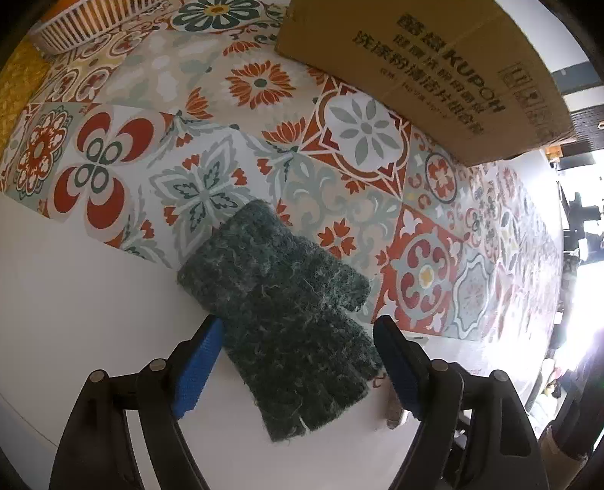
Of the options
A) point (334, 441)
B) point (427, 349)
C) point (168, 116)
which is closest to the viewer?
point (168, 116)

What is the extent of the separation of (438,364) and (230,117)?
182 millimetres

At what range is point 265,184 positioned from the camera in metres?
0.147

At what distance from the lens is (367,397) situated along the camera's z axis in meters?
0.164

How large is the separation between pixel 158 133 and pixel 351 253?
0.162 meters

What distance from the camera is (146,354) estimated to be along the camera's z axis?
119mm

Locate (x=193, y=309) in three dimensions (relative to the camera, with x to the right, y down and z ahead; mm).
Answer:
(-67, 40, 130)

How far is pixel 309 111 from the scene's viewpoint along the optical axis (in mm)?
157

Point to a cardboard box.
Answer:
[435, 67]

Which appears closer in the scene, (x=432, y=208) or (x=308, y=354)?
(x=308, y=354)

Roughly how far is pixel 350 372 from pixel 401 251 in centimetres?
10.4

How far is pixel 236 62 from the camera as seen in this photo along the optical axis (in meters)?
0.142

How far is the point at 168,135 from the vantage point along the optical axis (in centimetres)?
12.8

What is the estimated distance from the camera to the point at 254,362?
113mm

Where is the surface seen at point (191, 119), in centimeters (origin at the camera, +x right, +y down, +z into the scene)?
(-7.6, -8.8, 13.3)

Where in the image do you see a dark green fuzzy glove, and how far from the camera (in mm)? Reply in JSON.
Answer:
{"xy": [278, 303], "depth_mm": 120}

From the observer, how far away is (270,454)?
0.137 m

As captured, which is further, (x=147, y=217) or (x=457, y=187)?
(x=457, y=187)

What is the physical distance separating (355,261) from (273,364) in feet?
0.295
